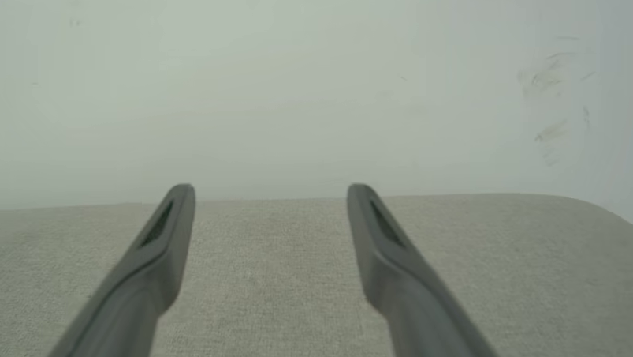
the spot at pixel <251, 256> camera distance:
37.6 cm.
the spot at pixel <123, 223> camera depth:
45.0 cm.
farther from lens, the spot at pixel <482, 213> or the spot at pixel <93, 264>:
The spot at pixel <482, 213>.
camera proximity the spot at pixel <192, 306> vs the spot at pixel <139, 216>:
The spot at pixel <192, 306>.
lens-to-spot at pixel <266, 13> distance:
57.7 cm.
